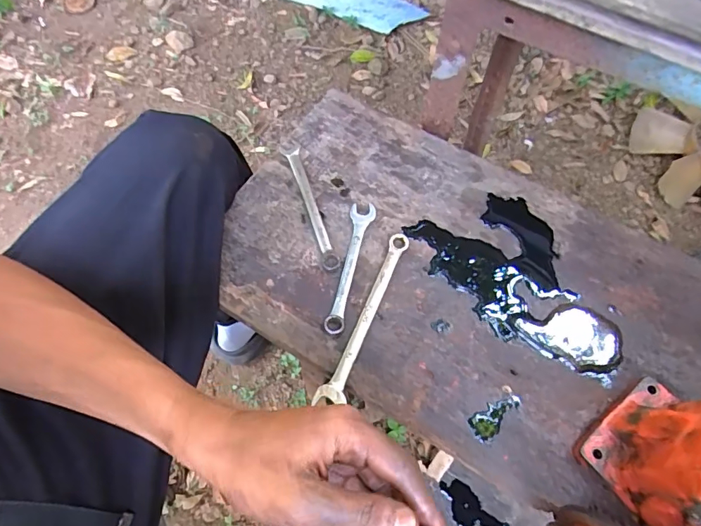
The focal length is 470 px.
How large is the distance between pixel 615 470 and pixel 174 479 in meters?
0.652

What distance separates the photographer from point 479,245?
1.531 feet

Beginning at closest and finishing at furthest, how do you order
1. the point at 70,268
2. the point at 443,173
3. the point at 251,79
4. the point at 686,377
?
the point at 70,268
the point at 686,377
the point at 443,173
the point at 251,79

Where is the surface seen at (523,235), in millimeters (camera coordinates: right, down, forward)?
(173, -27, 466)

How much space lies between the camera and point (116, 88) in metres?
1.127

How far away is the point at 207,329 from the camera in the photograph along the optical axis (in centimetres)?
42.6

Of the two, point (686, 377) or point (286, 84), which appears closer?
point (686, 377)

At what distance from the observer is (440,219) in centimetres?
47.7

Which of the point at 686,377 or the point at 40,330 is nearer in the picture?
the point at 40,330

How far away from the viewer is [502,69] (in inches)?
29.69

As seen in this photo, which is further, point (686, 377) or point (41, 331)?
point (686, 377)

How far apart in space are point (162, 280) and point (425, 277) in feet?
0.772

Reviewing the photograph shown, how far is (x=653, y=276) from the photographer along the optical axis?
446 millimetres

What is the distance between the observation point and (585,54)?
39.1 centimetres

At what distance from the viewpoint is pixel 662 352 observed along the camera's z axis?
1.372 ft

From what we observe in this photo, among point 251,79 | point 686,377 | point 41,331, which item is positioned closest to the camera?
point 41,331

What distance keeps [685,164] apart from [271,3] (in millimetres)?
1118

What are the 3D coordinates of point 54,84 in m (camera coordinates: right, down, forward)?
(-0.710, -0.428, 1.117)

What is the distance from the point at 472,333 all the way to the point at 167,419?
0.887 ft

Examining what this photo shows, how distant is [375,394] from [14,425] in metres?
0.277

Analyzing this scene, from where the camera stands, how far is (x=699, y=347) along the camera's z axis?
1.371 ft

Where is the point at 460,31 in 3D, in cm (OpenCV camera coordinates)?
(10.4, -21.8, 43.9)

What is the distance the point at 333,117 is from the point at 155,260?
269 mm
